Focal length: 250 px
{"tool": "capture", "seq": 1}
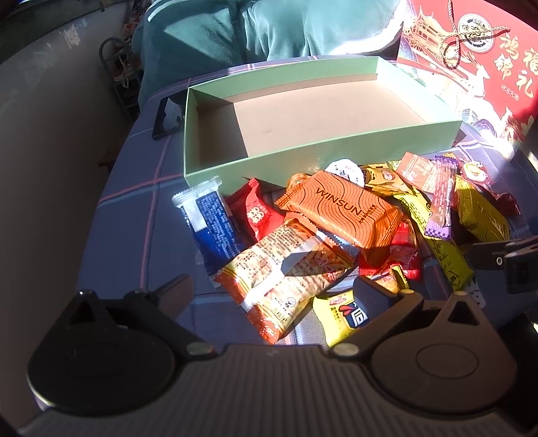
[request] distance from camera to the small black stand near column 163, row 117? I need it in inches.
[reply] 16.9 inches
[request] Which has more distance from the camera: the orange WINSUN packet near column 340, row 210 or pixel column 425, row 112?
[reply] pixel column 425, row 112
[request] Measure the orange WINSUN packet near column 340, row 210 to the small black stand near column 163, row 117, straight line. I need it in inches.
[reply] 15.3 inches
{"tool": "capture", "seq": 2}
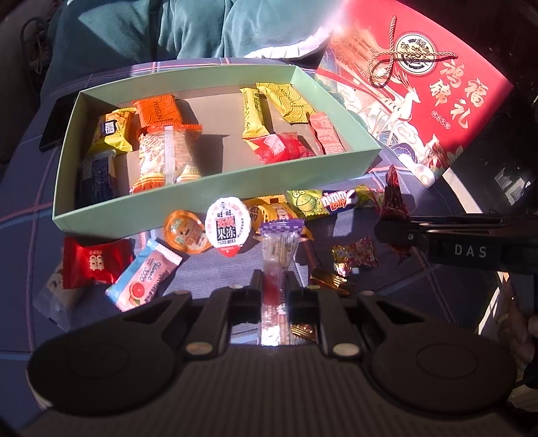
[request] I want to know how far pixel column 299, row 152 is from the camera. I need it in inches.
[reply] 11.7 inches
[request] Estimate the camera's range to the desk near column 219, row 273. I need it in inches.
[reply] 9.0 inches
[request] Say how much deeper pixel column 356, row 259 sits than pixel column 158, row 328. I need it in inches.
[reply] 7.7 inches
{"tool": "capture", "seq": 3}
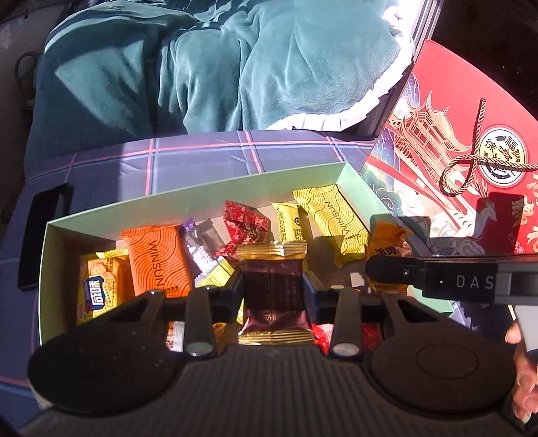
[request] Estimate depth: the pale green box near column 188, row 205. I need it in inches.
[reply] 10.4 inches
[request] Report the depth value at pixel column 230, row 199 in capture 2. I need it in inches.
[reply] 9.0 inches
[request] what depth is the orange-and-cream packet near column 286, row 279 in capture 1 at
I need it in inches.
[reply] 8.2 inches
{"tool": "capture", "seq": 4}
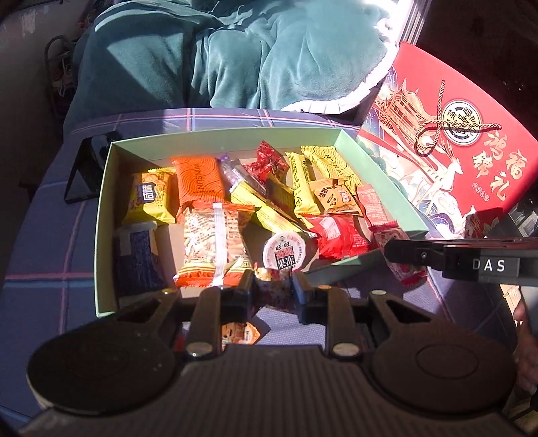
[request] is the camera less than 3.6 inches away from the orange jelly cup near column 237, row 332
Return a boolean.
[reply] false
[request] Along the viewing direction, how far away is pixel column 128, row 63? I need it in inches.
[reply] 16.1 inches
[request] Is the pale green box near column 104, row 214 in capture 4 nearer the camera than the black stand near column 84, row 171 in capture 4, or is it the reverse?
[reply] the pale green box
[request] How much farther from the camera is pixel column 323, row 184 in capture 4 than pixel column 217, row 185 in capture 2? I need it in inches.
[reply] 4.8 inches
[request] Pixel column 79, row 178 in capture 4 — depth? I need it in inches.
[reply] 11.5 inches
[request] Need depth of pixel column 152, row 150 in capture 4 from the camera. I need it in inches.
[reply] 12.4 inches
